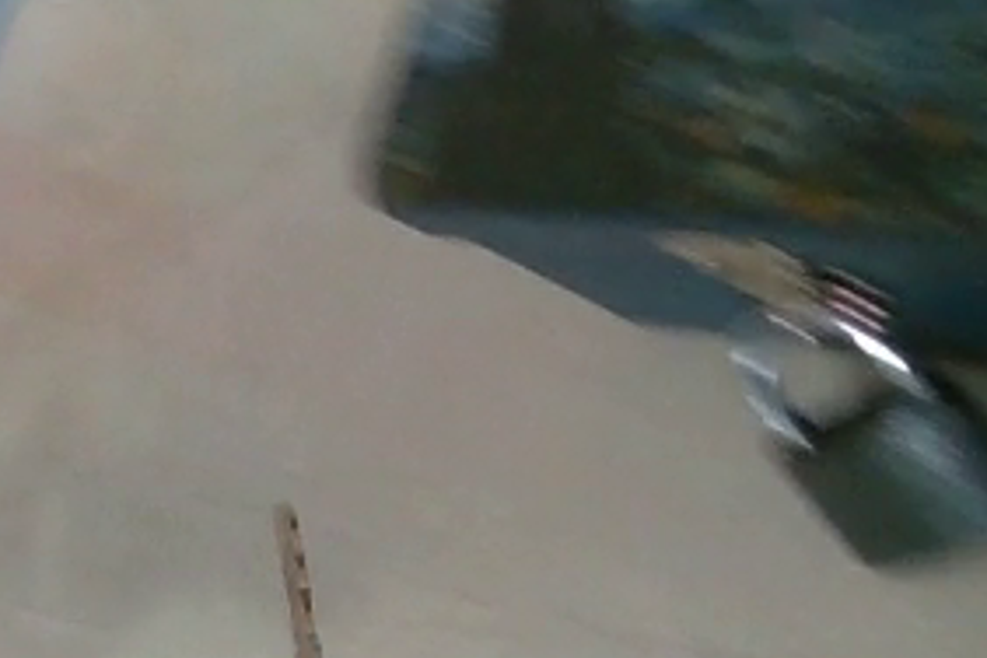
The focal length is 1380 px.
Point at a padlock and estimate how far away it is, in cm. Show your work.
Pixel: (918, 481)
Endpoints: (809, 492), (944, 380)
Span in the image = sqrt((944 - 809)^2 + (492 - 380)^2) = 175 px
Physical span ≈ 2.9 cm
Distance = focal length * physical span / span in the image = 1380 * 2.9 / 175 = 22.9 cm
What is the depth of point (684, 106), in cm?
20.5
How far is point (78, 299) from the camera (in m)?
0.52
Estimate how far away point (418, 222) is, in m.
0.25
